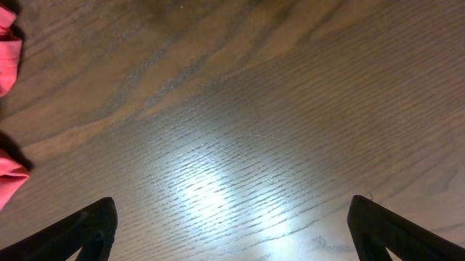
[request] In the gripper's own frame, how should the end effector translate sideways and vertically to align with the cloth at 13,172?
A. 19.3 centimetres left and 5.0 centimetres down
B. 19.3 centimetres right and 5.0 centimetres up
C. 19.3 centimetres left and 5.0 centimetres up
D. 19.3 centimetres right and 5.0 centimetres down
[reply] A
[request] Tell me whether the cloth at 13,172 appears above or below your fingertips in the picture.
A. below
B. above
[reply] B
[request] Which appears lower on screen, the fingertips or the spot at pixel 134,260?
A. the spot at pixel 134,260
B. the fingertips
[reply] A
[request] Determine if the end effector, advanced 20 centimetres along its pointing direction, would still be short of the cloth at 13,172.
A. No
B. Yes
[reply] A
